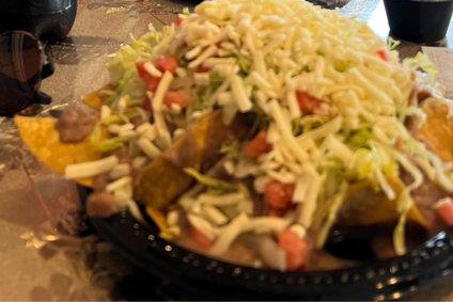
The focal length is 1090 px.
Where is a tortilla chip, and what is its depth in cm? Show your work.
Pixel: (374, 206)
Endpoints: (343, 205), (417, 207)
Apparent span = √((417 − 343)² + (207 − 205)²) = 74 px
Real span ≈ 4.4 cm
Depth = focal length × real span / apparent span = 1090 × 4.4 / 74 = 64.8 cm
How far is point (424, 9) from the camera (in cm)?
98.0
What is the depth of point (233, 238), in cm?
64.6
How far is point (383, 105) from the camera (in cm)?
70.0
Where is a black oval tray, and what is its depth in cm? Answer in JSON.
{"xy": [317, 283], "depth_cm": 62.3}
